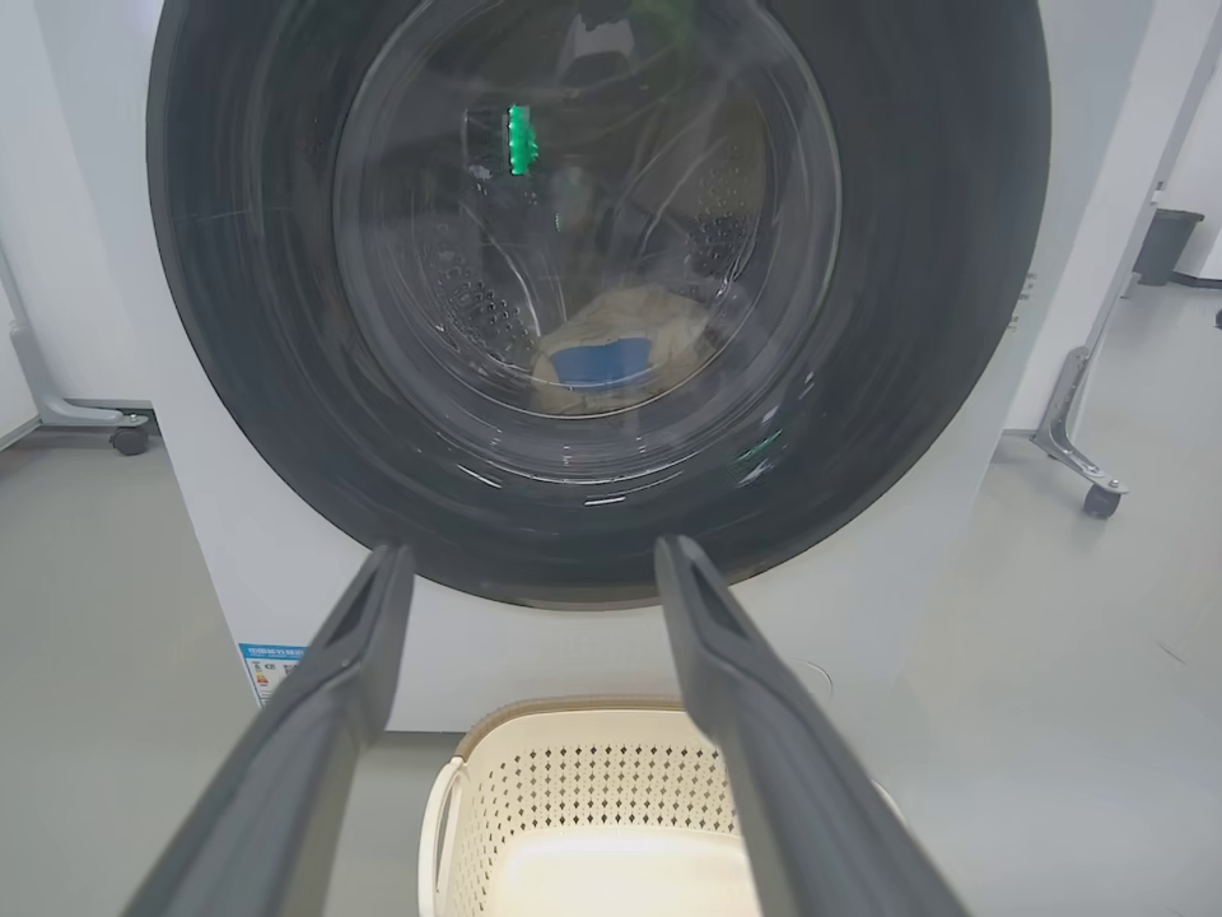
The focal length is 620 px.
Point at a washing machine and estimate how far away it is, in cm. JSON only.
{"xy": [621, 240], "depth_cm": 40.9}
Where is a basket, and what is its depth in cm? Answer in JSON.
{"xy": [582, 819], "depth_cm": 51.3}
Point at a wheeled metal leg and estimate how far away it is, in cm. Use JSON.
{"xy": [1052, 441], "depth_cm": 106.7}
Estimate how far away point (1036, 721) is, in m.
0.631
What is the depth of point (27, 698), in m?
0.642
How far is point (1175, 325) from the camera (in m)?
2.026
